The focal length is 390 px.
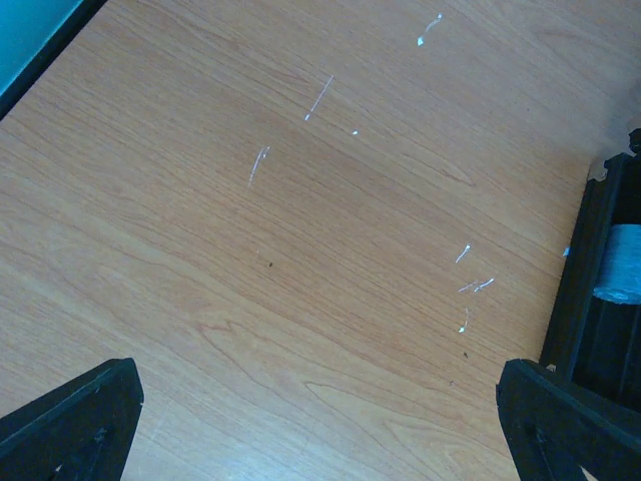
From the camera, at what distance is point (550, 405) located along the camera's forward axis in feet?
0.24

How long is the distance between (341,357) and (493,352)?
4.80 inches

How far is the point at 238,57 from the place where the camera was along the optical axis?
1.014ft

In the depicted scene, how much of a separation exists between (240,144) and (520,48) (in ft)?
0.89

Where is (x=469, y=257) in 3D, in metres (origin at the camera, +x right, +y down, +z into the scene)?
(0.122, 0.012, 0.314)

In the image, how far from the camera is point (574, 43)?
1.196 feet

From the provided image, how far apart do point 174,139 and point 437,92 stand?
0.22m

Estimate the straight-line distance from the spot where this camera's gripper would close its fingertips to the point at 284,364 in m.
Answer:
0.19

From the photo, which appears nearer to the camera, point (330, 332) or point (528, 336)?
point (330, 332)

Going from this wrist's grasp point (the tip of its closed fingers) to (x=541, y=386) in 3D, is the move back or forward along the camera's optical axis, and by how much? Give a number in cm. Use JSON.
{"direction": "back", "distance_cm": 1.8}

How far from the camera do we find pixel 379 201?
0.31m

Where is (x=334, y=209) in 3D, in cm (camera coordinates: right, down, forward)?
(1.3, -2.5, 30.2)

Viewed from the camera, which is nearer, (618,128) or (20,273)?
(20,273)

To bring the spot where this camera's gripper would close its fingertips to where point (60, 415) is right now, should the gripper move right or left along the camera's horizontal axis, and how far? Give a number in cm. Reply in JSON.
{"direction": "left", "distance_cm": 4.5}

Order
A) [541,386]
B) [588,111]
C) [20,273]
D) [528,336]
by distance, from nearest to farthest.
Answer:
1. [541,386]
2. [20,273]
3. [528,336]
4. [588,111]

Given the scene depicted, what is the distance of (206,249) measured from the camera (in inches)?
11.09

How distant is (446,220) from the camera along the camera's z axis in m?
0.32

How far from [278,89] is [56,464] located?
0.29 m

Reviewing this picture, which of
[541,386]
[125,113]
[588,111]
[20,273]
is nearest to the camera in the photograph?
[541,386]

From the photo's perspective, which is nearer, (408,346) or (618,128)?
(408,346)

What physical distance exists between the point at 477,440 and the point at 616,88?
343 mm

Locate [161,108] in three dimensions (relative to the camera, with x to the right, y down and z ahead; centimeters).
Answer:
(-11.6, -10.1, 29.3)

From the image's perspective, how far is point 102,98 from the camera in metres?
0.29

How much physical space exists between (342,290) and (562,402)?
224 mm

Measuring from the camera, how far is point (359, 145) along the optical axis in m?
0.31

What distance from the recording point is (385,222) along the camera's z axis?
12.08 inches

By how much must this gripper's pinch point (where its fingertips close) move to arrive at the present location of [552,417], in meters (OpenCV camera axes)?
(0.044, -0.001, -0.021)
